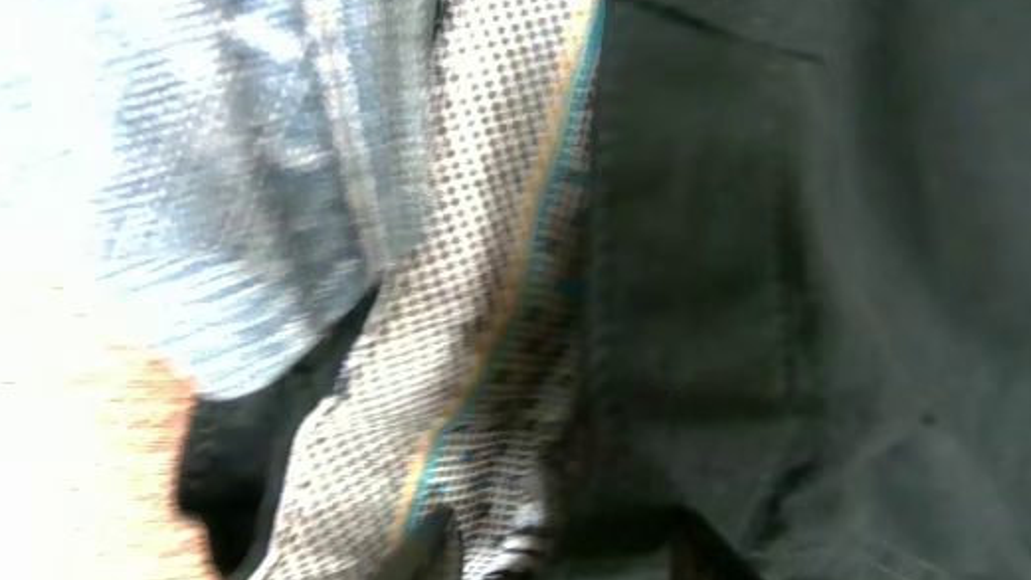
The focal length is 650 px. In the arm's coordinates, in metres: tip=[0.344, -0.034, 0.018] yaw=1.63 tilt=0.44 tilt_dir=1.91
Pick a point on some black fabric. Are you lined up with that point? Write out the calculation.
Black fabric: at (234, 458)
Spot straight below the gripper: (519, 470)
Error right in the image: about -0.044 m
Error up in the image: about 0.010 m
Image right, in the arm's axes = (cos(yaw), sin(yaw)) = (cos(1.63), sin(1.63)) = (-0.059, 0.998)
Image up, in the arm's axes = (-sin(yaw), cos(yaw)) = (-0.998, -0.059)
Move = error right * image right + error up * image up = -0.044 * (-0.059, 0.998) + 0.010 * (-0.998, -0.059) = (-0.007, -0.045) m
New position = tip + move = (0.344, -0.034) + (-0.007, -0.045) = (0.337, -0.079) m
Distance to move = sqrt((-0.007)^2 + (-0.045)^2) = 0.046 m
Lined up (within 0.02 m)? 0.046 >= 0.02, so no
